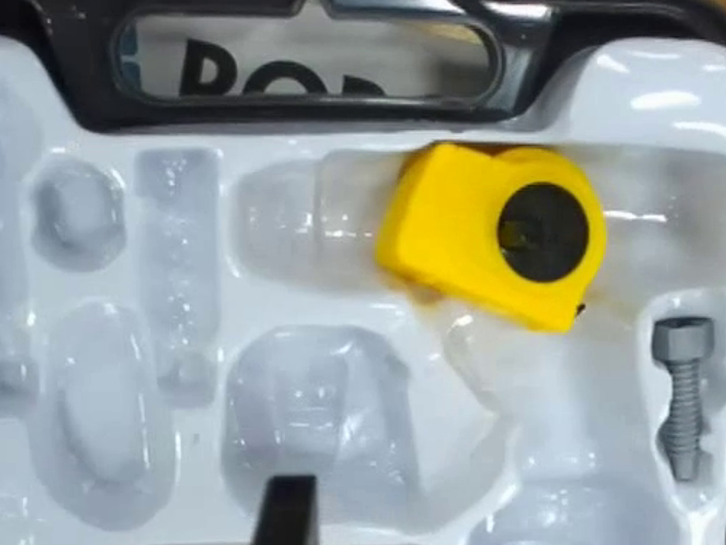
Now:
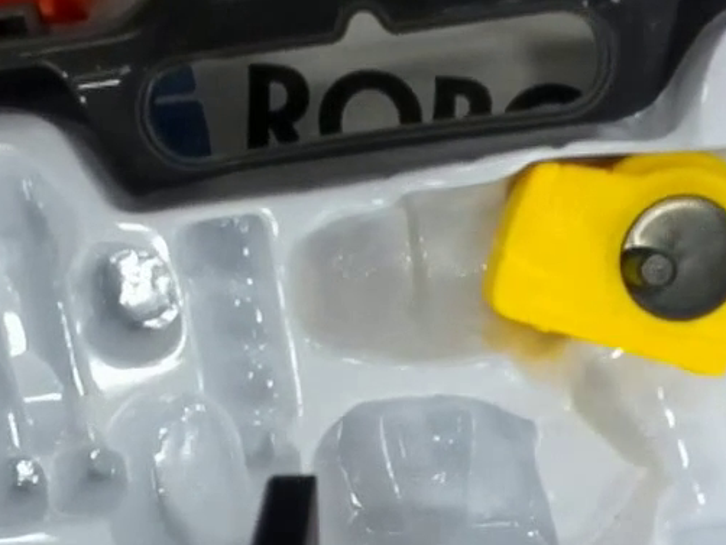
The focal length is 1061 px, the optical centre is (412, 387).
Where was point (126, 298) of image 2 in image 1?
[64, 218]
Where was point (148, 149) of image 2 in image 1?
[114, 82]
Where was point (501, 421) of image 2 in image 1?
[376, 367]
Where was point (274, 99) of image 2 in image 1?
[205, 72]
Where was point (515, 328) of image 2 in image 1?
[403, 280]
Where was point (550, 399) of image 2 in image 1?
[426, 345]
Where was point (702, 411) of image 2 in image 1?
[536, 376]
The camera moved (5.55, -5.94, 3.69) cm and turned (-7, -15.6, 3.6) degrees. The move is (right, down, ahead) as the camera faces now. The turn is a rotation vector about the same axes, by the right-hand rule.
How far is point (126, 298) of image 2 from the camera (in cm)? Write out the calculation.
Same point in image 1: (64, 218)
Lens distortion: small
Corrected for the turn = (64, 218) rotated by (7, 15.6, -3.6) degrees = (346, 106)
Parallax in x = 346 - 126 = 220 px
Pixels from centre = 346 - 412 = -66 px
Depth = (focal length × move right - pixels from centre × move ahead) / parallax = (1061 × 5.55 - (-66) × 3.69) / 220 = (5888.55 - (-243.54)) / 220 = 6132.09 / 220 = 27.9 cm
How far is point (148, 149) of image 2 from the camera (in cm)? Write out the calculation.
Same point in image 1: (114, 82)
Lens distortion: small
Corrected for the turn = (114, 82) rotated by (7, 15.6, -3.6) degrees = (382, -38)
Parallax in x = 382 - 148 = 234 px
Pixels from centre = 382 - 412 = -30 px
Depth = (focal length × move right - pixels from centre × move ahead) / parallax = (1061 × 5.55 - (-30) × 3.69) / 234 = (5888.55 - (-110.7)) / 234 = 5999.25 / 234 = 25.6 cm
